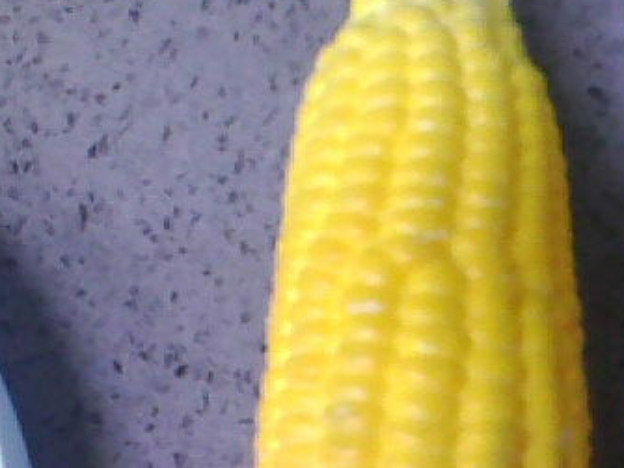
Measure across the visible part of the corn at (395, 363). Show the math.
True size ≈ 4.0 cm
Edge pixels: (269, 363), (580, 364)
Size in the image = √((580 - 269)² + (364 - 363)²) = 311 px
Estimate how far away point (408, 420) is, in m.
0.103
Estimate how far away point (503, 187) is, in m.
0.116
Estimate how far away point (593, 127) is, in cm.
15.7
